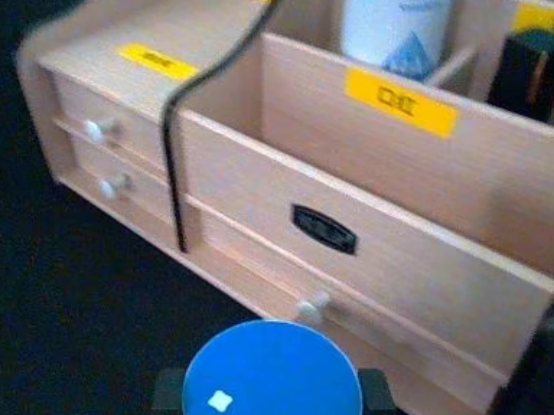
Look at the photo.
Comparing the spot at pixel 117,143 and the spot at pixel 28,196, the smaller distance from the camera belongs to the spot at pixel 117,143.
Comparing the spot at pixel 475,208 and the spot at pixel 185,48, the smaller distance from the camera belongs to the spot at pixel 475,208.
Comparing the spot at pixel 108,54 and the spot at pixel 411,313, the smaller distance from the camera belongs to the spot at pixel 411,313.
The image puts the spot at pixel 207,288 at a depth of 11 inches.
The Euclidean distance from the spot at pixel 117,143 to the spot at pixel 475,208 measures 7 inches.
